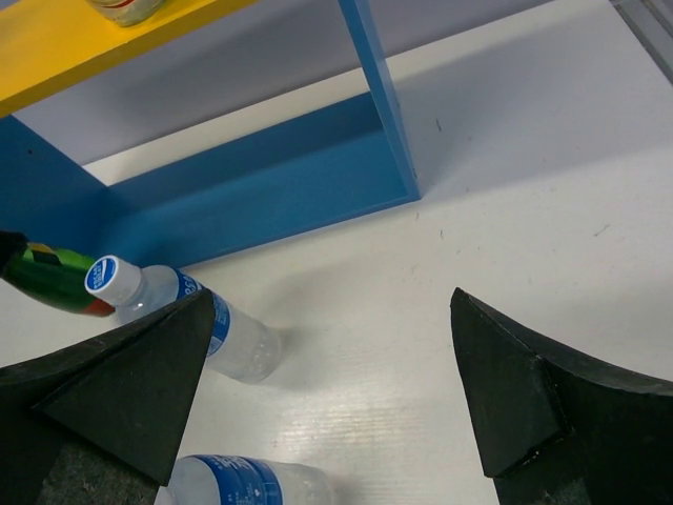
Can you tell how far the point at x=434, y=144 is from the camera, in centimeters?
I'd estimate 50.1 centimeters.
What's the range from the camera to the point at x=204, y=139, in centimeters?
The point at x=204, y=139 sits about 66.1 centimeters away.
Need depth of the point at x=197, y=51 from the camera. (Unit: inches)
Approximately 22.9 inches.
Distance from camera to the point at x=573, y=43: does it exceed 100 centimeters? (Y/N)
N
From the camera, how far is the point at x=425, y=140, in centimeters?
Around 51.0 centimeters.
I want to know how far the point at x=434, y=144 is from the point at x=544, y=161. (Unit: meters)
I'd say 0.125 meters.
